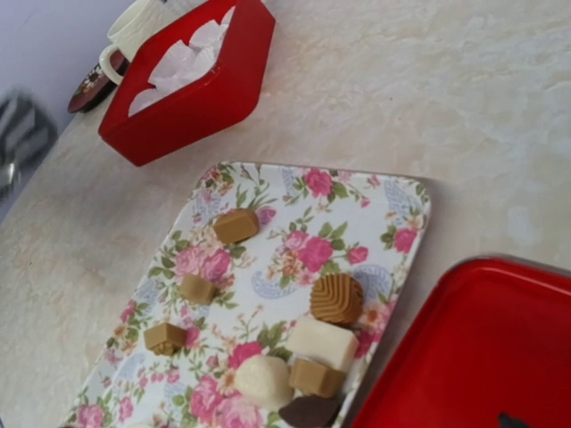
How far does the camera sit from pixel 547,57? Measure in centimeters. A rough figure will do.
Depth: 27cm.
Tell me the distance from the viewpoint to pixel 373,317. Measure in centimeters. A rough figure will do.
It's roughly 24cm from the lens.
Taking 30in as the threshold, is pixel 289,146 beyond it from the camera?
no
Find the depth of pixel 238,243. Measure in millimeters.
335mm or so.
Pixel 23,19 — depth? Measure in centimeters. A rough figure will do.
74cm, roughly.
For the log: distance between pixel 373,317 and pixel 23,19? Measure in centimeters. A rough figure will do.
Approximately 84cm.
